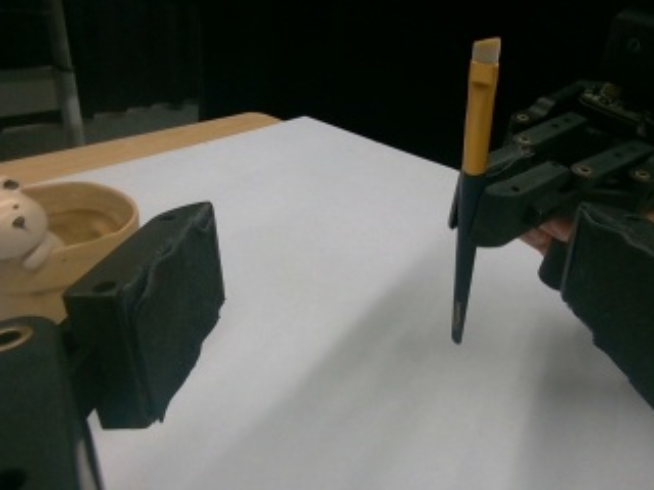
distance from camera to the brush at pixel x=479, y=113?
It's 0.127 m away.
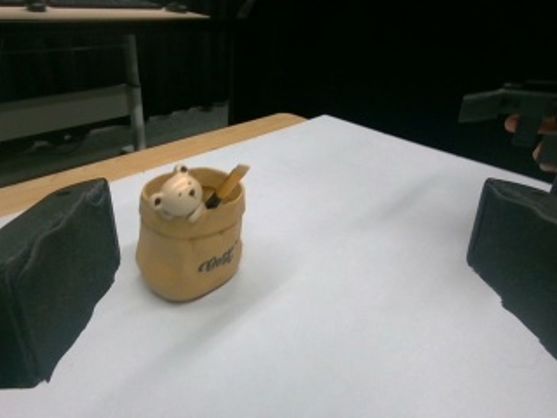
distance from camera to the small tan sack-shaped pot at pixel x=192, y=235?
It's 0.258 m away.
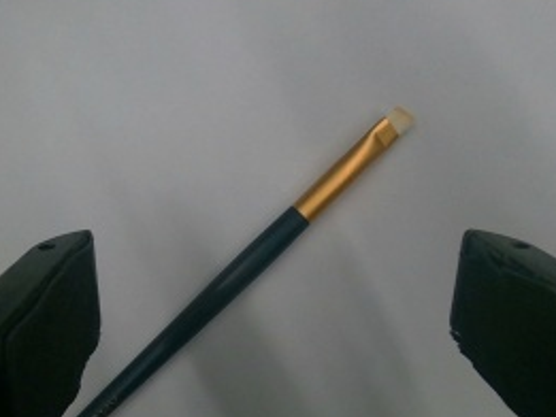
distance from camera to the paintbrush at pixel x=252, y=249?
It's 0.129 m away.
